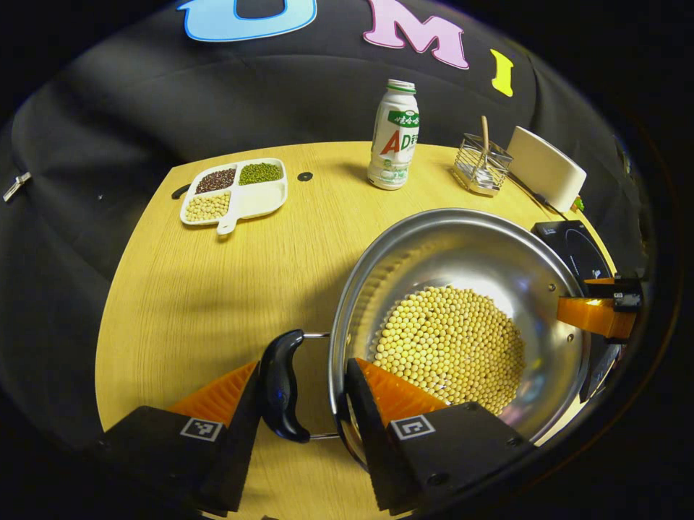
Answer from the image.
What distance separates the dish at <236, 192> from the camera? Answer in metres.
0.304 metres
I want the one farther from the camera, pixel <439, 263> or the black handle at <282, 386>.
pixel <439, 263>
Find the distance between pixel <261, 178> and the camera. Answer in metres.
0.337 metres
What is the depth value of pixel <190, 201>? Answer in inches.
11.5 inches
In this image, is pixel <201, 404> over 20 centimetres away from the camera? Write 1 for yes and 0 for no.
0
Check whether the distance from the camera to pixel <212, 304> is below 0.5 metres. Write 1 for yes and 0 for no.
1
